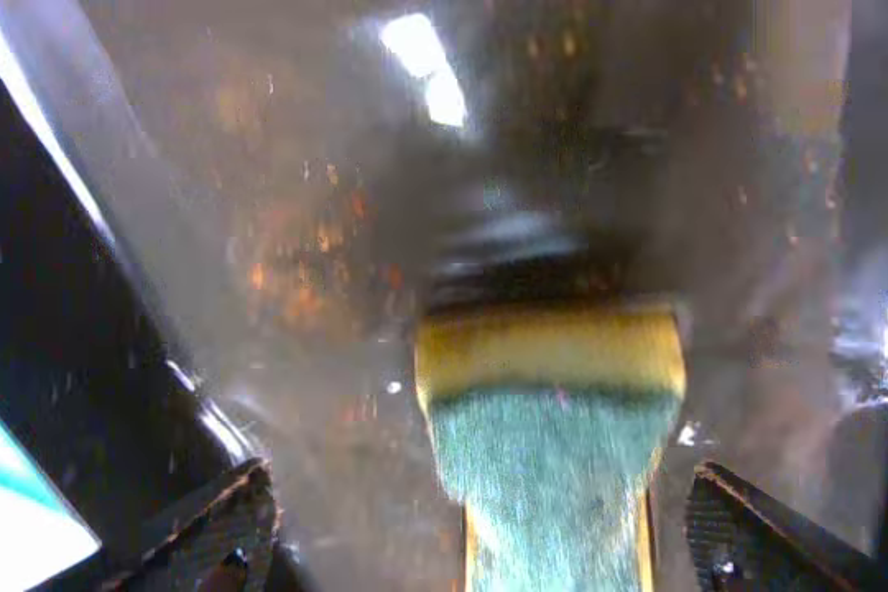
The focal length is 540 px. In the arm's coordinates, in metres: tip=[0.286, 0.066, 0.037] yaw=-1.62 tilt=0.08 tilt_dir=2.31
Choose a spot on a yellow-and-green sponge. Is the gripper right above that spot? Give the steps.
Yellow-and-green sponge: pixel (550, 430)
Spot straight below the gripper: (481, 437)
Error right in the image ≈ 0.013 m
Error up in the image ≈ 0.003 m
Image right, in the arm's axes = (cos(yaw), sin(yaw)) = (cos(-1.62), sin(-1.62)) = (-0.049, -0.999)
Image up, in the arm's axes = (-sin(yaw), cos(yaw)) = (0.999, -0.049)
Move = error right · image right + error up · image up = 0.013 · (-0.049, -0.999) + 0.003 · (0.999, -0.049) = (0.002, -0.013) m
Target = tip + move = (0.286, 0.066) + (0.002, -0.013) = (0.288, 0.053) m
Length of the move = √(0.002² + (-0.013)²) = 0.013 m
Lined up (within 0.02 m)? 0.013 < 0.02, so yes
